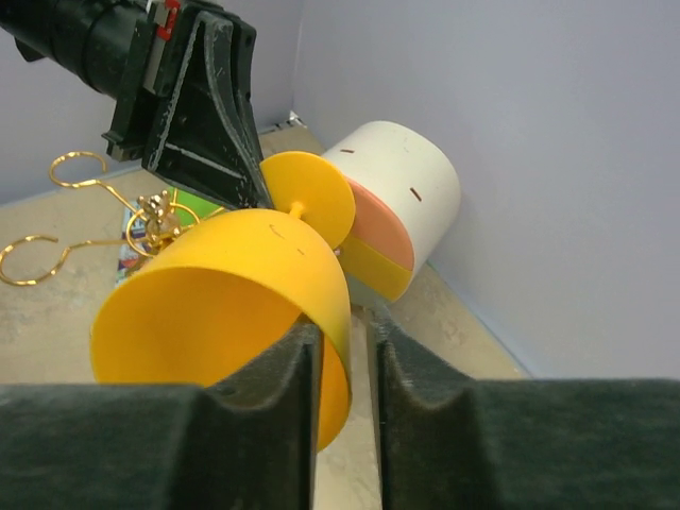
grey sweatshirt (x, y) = grey sweatshirt not found
the cream-and-orange cylinder depth estimate = 21 in
nearer to lens (the spot at pixel (299, 147) / the spot at pixel (604, 179)) = the spot at pixel (604, 179)
